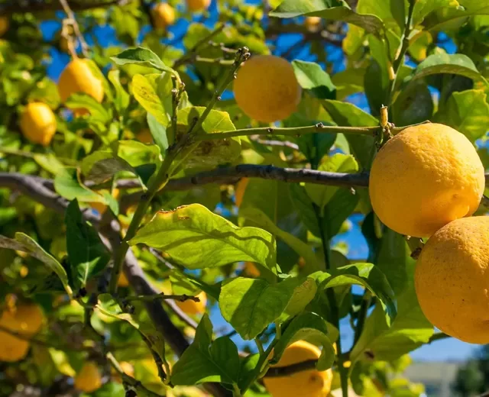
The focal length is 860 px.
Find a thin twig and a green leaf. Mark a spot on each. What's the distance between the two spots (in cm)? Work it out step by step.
Thin twig: at (129, 379), depth ≈ 64.2 cm
Green leaf: at (205, 239), depth ≈ 54.8 cm
Difference across the image ≈ 12.4 cm
Depth difference = 64.2 − 54.8 = 9.4 cm
Total distance = √(difference across the image² + depth difference²) = √(12.4² + 9.4²) = 15.6 cm
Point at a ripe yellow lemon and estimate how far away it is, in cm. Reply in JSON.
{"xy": [425, 180], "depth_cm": 51.6}
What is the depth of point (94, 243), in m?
0.682
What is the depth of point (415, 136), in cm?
52.7
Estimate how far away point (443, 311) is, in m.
0.515
